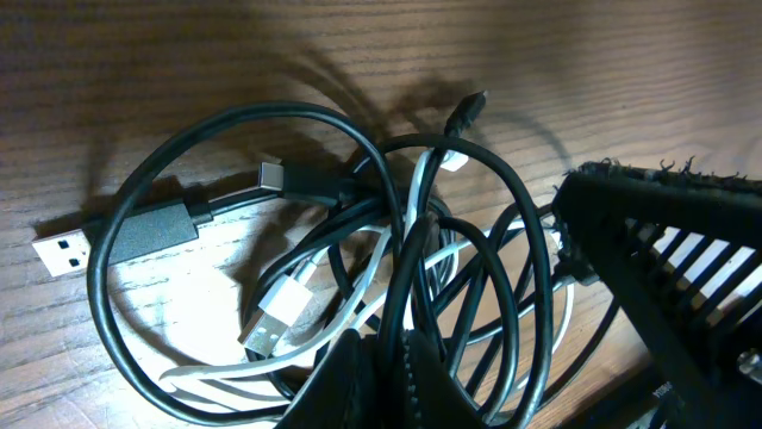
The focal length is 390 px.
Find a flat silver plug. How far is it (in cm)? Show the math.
Location: (60, 252)
Edges: (58, 235), (68, 272)
Span in the image = sqrt((68 - 58)^2 + (272 - 235)^2) = 38 px
Physical span: about 1.1 cm
Depth = focal length * physical span / span in the image = 390 * 1.1 / 38 = 11.3 cm
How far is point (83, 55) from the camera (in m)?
0.099
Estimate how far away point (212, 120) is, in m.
0.110
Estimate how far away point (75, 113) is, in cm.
10.2
